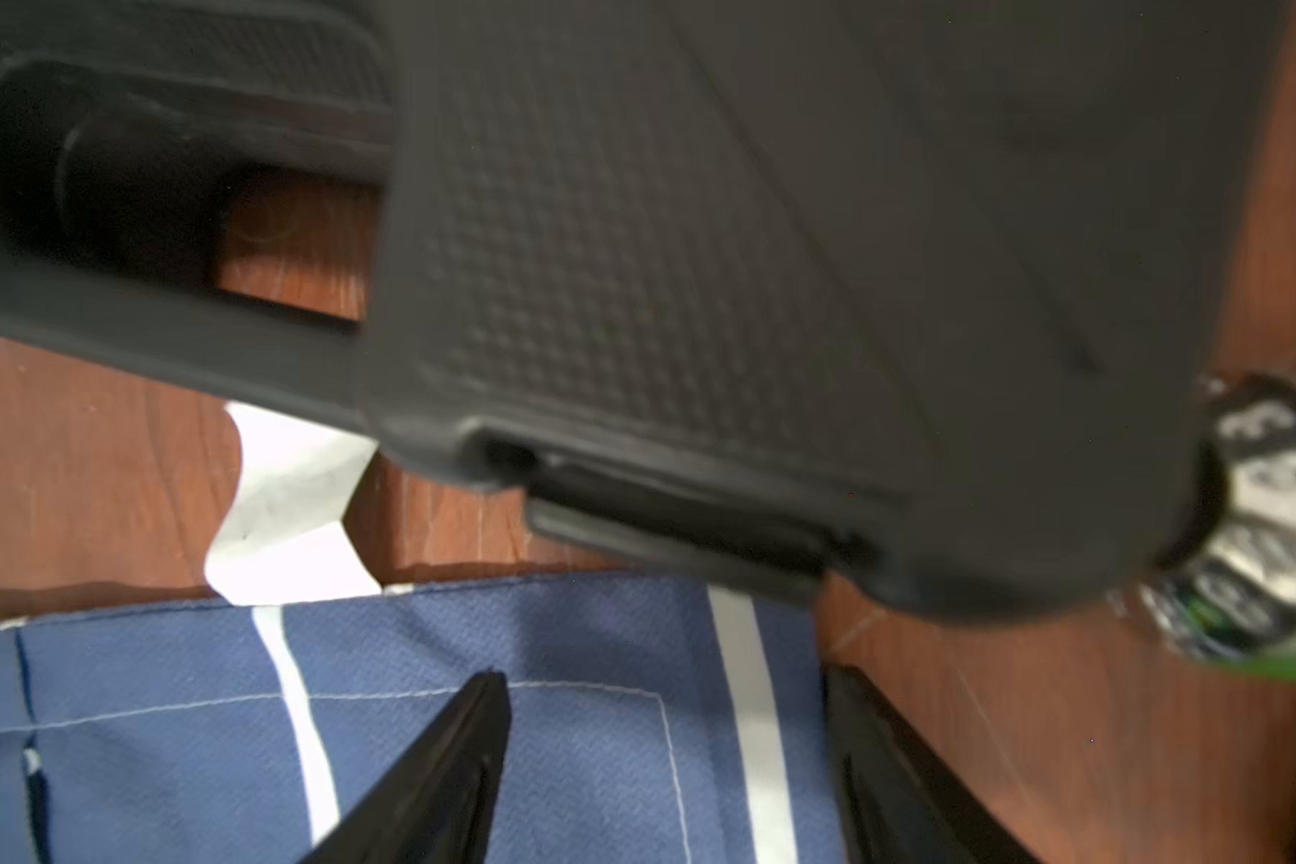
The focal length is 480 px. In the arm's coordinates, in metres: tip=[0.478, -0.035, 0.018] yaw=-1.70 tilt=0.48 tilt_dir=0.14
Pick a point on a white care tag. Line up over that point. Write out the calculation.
White care tag: at (281, 556)
Spot straight below the gripper: (682, 676)
Offset right in the image ≈ -0.095 m
Offset up in the image ≈ 0.022 m
Image right, in the arm's axes = (cos(yaw), sin(yaw)) = (cos(-1.70), sin(-1.70)) = (-0.129, -0.992)
Image up, in the arm's axes = (-sin(yaw), cos(yaw)) = (0.992, -0.129)
Move = offset right × image right + offset up × image up = -0.095 × (-0.129, -0.992) + 0.022 × (0.992, -0.129) = (0.034, 0.091) m
Goal = tip + move = (0.478, -0.035) + (0.034, 0.091) = (0.512, 0.056) m
Length of the move = √(0.034² + 0.091²) = 0.097 m
Lined up already (within 0.02 m)? 0.097 ≥ 0.02, so no
